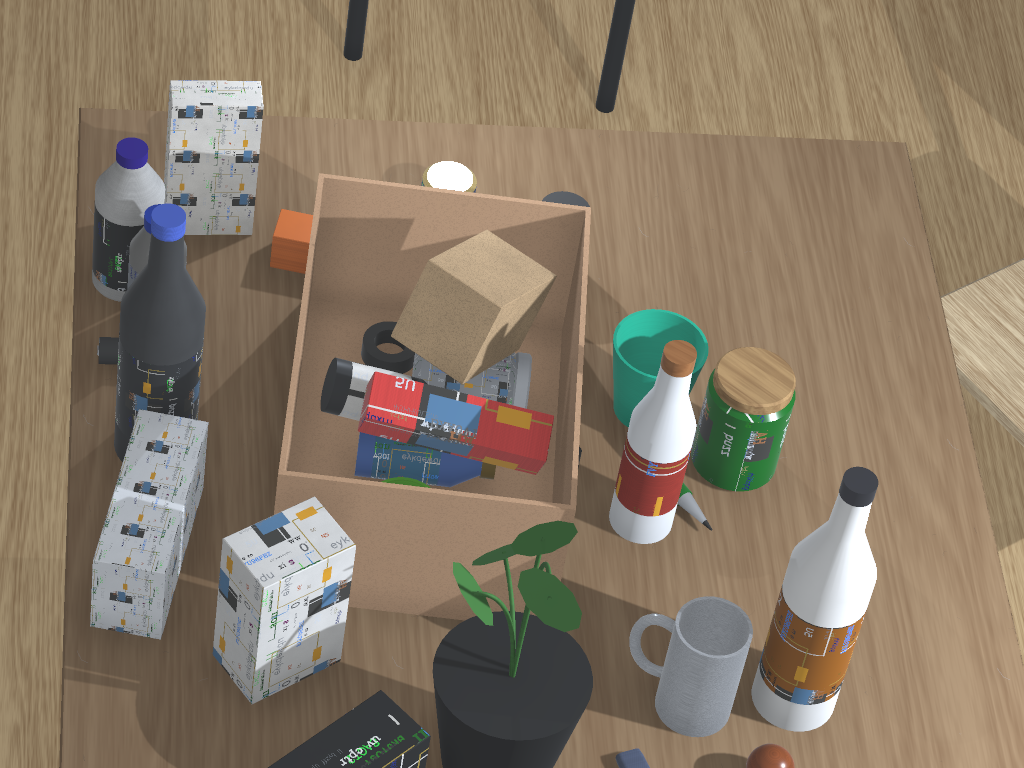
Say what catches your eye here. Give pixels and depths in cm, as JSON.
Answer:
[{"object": "box", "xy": [456, 423], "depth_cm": 285.7}]

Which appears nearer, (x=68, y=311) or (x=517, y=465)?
(x=517, y=465)

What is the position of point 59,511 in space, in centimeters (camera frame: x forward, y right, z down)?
(401.5, -57.5, 16.2)

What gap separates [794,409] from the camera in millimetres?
3094

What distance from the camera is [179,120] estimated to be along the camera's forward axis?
9.960ft

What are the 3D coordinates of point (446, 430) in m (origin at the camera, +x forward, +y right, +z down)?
(2.853, -0.059, 0.042)

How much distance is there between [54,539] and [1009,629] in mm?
1474

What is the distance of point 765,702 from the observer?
2820 mm

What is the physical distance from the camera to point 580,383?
112.14 inches

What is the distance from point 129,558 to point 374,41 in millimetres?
2063

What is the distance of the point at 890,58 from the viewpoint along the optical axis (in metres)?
4.816

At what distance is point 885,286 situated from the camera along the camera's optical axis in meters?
3.227

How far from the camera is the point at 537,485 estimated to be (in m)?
2.982

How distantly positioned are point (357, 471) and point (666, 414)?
30.4 centimetres

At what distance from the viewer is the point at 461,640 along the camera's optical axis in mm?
2693

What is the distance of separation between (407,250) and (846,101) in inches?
71.33

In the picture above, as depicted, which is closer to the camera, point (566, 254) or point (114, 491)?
point (114, 491)

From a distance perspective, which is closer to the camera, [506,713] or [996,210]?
[506,713]
